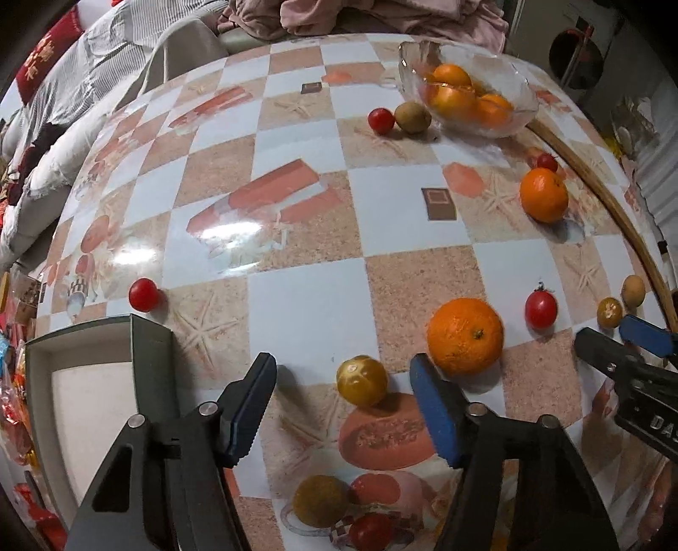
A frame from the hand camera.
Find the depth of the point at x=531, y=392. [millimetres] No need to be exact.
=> 111 mm
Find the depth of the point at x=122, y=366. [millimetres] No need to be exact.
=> 125 mm
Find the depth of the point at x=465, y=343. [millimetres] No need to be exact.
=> 97 mm
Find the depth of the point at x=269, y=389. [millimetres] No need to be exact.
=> 106 mm
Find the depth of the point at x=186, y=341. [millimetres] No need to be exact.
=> 131 mm
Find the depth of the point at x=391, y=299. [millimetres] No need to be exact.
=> 133 mm
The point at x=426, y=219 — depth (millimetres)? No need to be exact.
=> 146 mm
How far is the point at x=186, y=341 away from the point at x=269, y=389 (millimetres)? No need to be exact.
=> 65 mm
